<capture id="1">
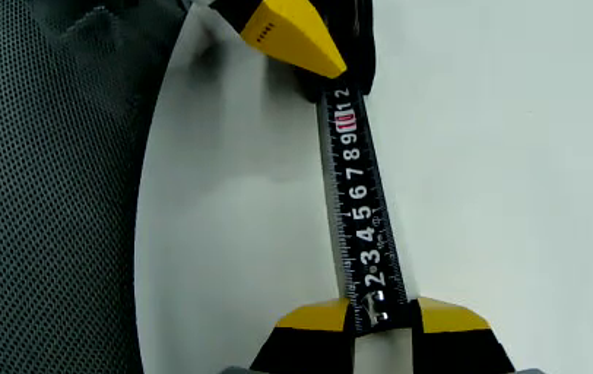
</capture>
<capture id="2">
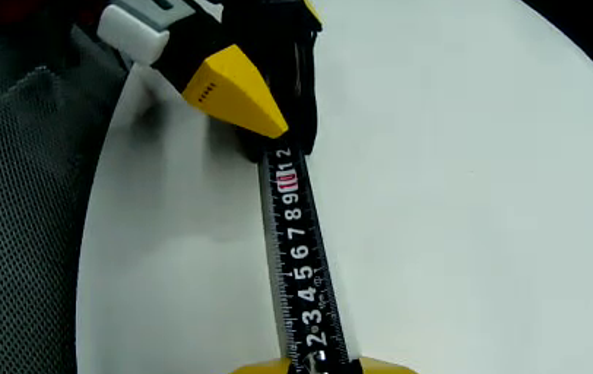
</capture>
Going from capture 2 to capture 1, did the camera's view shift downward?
yes
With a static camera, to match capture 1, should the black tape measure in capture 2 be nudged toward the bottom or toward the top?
toward the top
